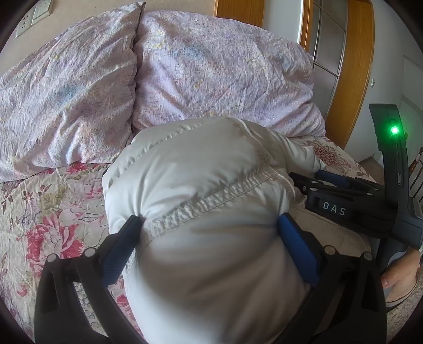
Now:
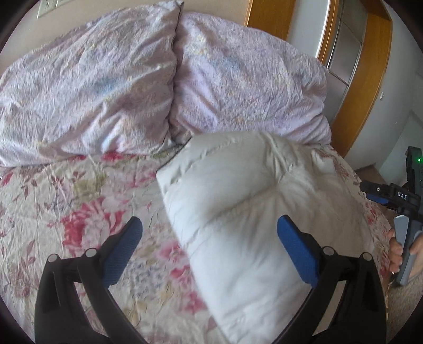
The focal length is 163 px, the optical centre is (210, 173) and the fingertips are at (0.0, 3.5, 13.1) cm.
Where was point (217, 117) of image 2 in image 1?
[183, 113]
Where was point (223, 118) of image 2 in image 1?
[190, 114]
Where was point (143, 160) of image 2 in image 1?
[104, 169]
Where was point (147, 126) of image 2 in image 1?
[106, 131]
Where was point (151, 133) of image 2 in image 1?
[110, 138]
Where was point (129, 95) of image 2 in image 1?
[86, 100]
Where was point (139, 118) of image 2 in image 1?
[97, 123]
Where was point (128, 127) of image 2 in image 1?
[87, 134]
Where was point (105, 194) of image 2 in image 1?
[63, 207]
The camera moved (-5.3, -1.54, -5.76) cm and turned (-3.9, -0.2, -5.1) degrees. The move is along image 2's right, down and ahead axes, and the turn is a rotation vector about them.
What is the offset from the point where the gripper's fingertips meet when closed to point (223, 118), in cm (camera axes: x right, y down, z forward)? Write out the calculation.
In image 1: (190, 114)
Lens distortion: small
With the camera's turn undone = (190, 114) rotated by (3.9, 0.2, 5.1) degrees = (196, 100)
Shift in x = 196 - 223 = -27 px
Pixels from centre = 196 - 210 = -14 px
Depth = (focal length × move right - pixels from centre × move ahead) / shift = (163 × (-5.3) - (-14) × (-5.76)) / (-27) = (-863.9 - 80.64) / (-27) = -944.54 / (-27) = 35.0 cm
Right of the camera ≈ 2.7 cm
Down from the camera ≈ -12.2 cm
From the fingertips = (right, down, depth) - fingertips = (2.7, -12.2, 35.0) - (0.0, 3.5, 13.1) = (2.7, -15.7, 21.9) cm
Between the fingers? no
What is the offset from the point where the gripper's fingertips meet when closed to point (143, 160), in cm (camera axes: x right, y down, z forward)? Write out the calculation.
In image 1: (104, 169)
Lens distortion: too large to triangulate
Depth ≈ 30.1 cm
Right of the camera ≈ -13.3 cm
Down from the camera ≈ -2.5 cm
From the fingertips = (right, down, depth) - fingertips = (-13.3, -2.5, 30.1) - (0.0, 3.5, 13.1) = (-13.3, -6.0, 17.0) cm
Between the fingers? no
